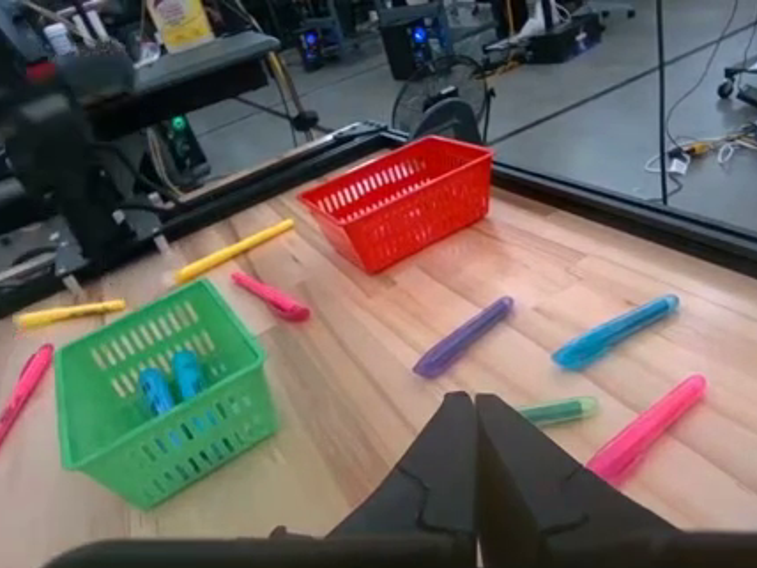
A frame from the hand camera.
I can touch the pink marker at (618, 459) with my fingertips by moving 3.2 inches to the right, 3.7 inches down and 5.0 inches forward.
In the pointing direction, the distance still to close between the jaws and the purple marker at (441, 356) is 9.1 inches.
